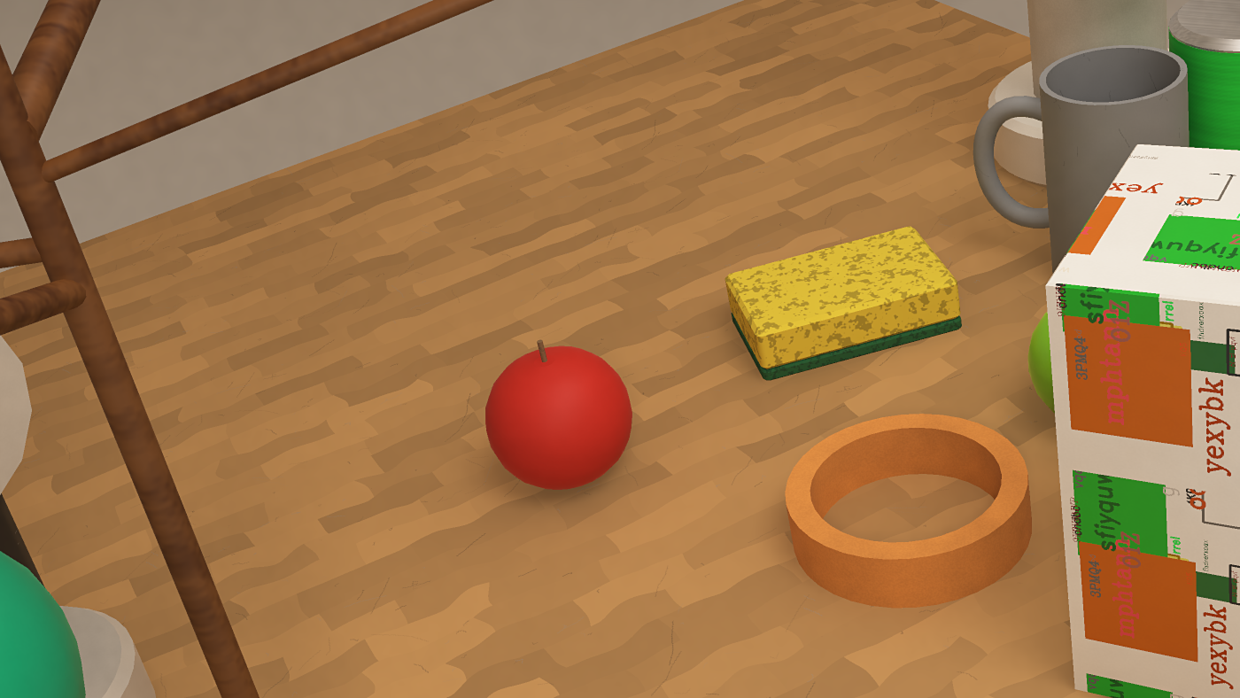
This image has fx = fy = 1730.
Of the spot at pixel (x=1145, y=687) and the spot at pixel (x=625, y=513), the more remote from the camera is the spot at pixel (x=625, y=513).
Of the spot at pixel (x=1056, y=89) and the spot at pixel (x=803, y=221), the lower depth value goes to the spot at pixel (x=1056, y=89).
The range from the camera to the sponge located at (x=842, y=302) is 32.1 inches.
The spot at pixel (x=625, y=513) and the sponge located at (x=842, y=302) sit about 6.0 inches from each other.
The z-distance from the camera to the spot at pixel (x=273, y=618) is 29.0 inches.
